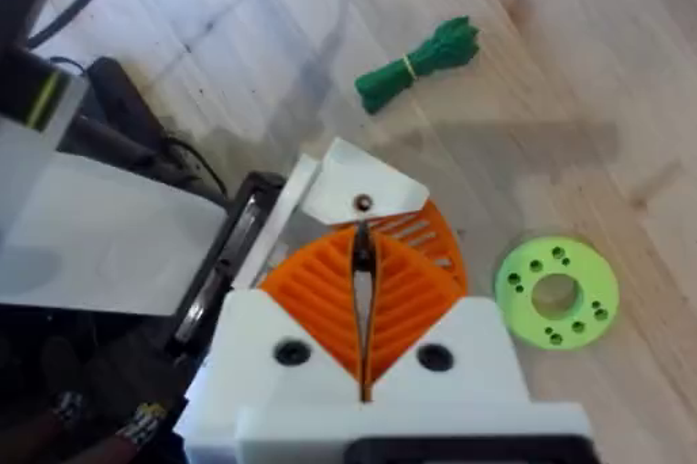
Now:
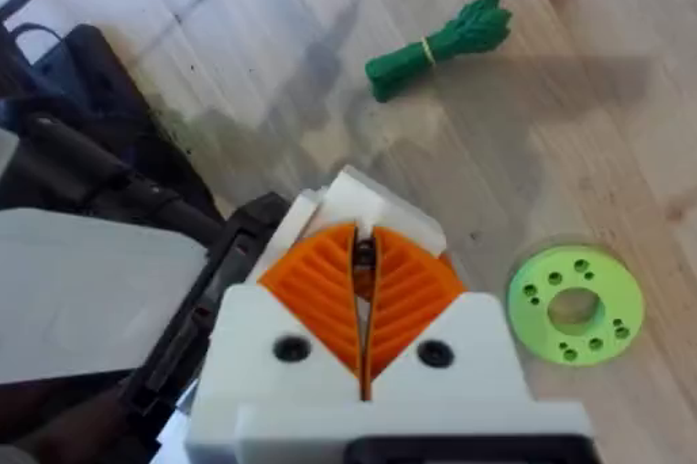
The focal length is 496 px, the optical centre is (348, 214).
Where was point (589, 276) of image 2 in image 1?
[566, 262]
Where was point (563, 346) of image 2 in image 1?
[549, 331]
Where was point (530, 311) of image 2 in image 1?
[516, 299]
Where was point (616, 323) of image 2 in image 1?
[595, 306]
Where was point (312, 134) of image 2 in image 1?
[308, 145]
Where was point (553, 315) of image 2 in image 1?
[537, 301]
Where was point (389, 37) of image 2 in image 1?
[375, 57]
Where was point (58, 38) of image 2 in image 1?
[82, 69]
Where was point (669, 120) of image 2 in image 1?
[624, 118]
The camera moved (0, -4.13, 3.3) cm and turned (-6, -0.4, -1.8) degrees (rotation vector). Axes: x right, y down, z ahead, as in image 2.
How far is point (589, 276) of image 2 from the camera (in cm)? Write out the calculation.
In image 1: (566, 262)
Lens distortion: small
With the camera's turn undone = (566, 262) rotated by (6, 0.4, 1.8) degrees = (568, 217)
Parallax in y = 217 - 276 = -59 px
Pixels from centre = 217 - 214 = 3 px
Depth = (focal length * move down - pixels from centre * move ahead) / parallax = (496 * (-4.13) - 3 * 3.3) / (-59) = (-2048.48 - 9.9) / (-59) = -2058.38 / (-59) = 34.9 cm
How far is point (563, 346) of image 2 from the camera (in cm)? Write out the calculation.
In image 1: (549, 331)
Lens distortion: small
With the camera's turn undone = (549, 331) rotated by (6, 0.4, 1.8) degrees = (546, 284)
Parallax in y = 284 - 346 = -62 px
Pixels from centre = 284 - 214 = 70 px
Depth = (focal length * move down - pixels from centre * move ahead) / parallax = (496 * (-4.13) - 70 * 3.3) / (-62) = (-2048.48 - 231) / (-62) = -2279.48 / (-62) = 36.8 cm
